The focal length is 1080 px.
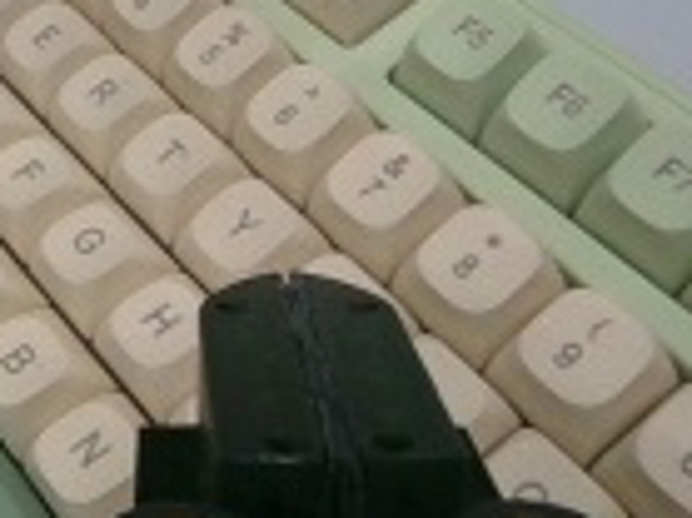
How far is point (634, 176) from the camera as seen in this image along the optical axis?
15.1 cm

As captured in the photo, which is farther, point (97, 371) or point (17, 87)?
point (17, 87)

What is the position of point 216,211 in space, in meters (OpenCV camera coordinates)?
(-0.019, -0.007, 0.159)

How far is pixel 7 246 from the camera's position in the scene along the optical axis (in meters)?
0.167

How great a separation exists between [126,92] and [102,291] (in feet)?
0.123

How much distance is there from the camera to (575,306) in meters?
0.142

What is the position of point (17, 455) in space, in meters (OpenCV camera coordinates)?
(-0.045, 0.027, 0.144)

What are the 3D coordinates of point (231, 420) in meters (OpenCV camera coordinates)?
(-0.009, 0.012, 0.082)

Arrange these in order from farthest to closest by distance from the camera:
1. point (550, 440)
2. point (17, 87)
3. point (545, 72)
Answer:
point (17, 87) → point (545, 72) → point (550, 440)

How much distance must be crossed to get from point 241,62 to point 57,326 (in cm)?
5.1

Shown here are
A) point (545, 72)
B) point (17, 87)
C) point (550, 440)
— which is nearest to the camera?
point (550, 440)

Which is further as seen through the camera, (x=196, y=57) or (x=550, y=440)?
(x=196, y=57)

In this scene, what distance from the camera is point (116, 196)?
169 mm

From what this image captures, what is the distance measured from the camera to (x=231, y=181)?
0.536 feet

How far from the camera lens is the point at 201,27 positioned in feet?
0.579

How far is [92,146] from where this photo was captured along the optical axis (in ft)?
0.564

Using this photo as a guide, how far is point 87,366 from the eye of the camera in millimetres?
149

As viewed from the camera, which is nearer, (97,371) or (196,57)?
(97,371)

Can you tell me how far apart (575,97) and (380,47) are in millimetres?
36

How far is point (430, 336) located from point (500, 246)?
0.049ft

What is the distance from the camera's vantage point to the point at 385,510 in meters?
0.078

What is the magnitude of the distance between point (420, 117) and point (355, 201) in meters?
0.022
